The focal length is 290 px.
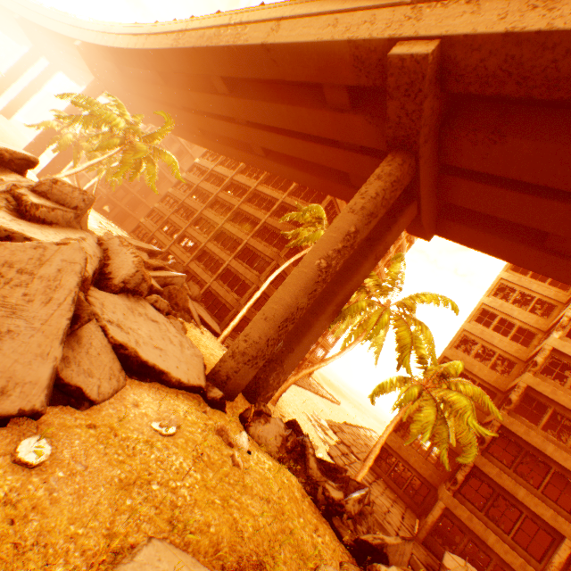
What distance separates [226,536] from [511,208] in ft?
54.2

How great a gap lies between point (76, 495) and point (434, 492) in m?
25.6

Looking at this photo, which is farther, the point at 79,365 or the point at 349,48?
the point at 349,48

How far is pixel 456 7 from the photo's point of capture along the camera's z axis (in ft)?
32.1

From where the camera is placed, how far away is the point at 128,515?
459 cm

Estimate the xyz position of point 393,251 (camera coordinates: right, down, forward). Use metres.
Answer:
(17.30, -5.48, 45.56)

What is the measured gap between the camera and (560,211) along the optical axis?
11984mm

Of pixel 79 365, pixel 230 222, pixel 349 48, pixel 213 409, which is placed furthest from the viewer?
pixel 230 222

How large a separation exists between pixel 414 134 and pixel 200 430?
13.6 m

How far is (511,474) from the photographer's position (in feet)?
54.9

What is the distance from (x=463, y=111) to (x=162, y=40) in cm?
2504

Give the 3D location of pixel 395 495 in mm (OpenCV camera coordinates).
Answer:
(8364, 15949, 21672)

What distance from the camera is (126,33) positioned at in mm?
29188

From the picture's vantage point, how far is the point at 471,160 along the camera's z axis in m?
12.8

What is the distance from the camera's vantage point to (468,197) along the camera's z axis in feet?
48.0

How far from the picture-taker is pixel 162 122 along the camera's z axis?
4041 centimetres

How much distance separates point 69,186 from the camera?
9805mm

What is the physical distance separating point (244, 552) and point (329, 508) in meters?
4.37

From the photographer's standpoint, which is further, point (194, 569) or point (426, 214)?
point (426, 214)

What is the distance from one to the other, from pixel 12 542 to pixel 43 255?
4.41 m

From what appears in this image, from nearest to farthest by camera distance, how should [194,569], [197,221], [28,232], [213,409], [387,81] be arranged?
[194,569]
[28,232]
[213,409]
[387,81]
[197,221]

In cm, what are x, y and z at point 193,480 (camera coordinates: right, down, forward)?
(-191, 404, 591)
